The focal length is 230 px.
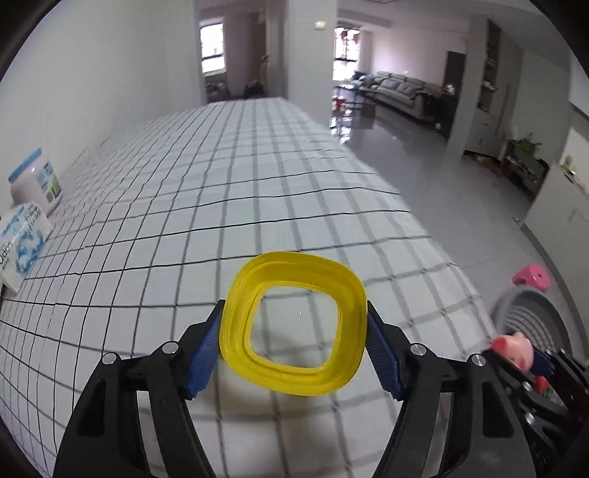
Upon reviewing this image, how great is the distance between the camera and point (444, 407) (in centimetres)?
10.8

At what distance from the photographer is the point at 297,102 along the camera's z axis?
1.79 meters

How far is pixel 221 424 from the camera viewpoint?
0.11 meters

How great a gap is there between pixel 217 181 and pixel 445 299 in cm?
32.1

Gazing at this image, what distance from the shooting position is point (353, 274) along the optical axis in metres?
0.12

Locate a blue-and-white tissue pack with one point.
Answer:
(20,243)

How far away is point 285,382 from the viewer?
89 millimetres

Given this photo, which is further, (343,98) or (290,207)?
(343,98)

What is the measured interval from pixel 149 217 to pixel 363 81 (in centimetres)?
649.8

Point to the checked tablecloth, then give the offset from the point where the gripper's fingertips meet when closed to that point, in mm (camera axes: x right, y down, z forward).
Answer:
(228,177), offset (-97, -137, 183)

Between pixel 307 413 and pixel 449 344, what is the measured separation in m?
0.13

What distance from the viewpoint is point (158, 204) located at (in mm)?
272

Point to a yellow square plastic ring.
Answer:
(295,325)

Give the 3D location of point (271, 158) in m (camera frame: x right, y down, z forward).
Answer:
(-0.038, -0.146, 0.353)

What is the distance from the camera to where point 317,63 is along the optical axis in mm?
1512

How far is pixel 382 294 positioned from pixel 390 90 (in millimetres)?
5381

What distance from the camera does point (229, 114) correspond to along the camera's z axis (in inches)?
23.70

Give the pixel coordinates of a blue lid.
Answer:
(25, 165)

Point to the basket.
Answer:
(526, 313)

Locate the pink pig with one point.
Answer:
(514,349)

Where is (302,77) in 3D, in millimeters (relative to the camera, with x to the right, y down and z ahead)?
(71, -1501, 1603)

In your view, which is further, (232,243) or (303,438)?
(232,243)

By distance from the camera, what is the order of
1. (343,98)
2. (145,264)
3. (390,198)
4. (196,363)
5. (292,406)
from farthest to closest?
1. (343,98)
2. (390,198)
3. (145,264)
4. (292,406)
5. (196,363)
